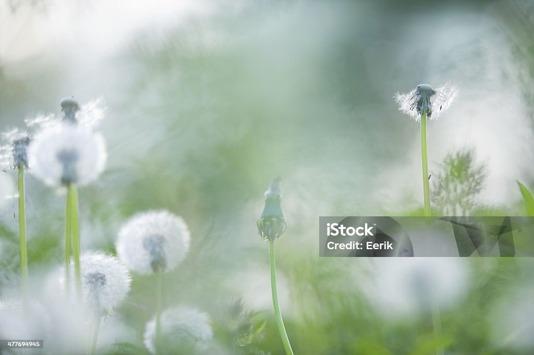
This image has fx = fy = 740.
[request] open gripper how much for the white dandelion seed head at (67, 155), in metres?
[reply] 0.040 metres
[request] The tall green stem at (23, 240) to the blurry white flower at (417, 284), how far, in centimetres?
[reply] 21.1 centimetres
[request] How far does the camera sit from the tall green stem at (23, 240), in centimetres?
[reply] 40.1 centimetres
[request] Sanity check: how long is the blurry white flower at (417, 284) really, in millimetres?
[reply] 51 millimetres
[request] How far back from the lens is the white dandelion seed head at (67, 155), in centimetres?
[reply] 37.8 centimetres
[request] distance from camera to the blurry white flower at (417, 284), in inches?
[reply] 15.0 inches
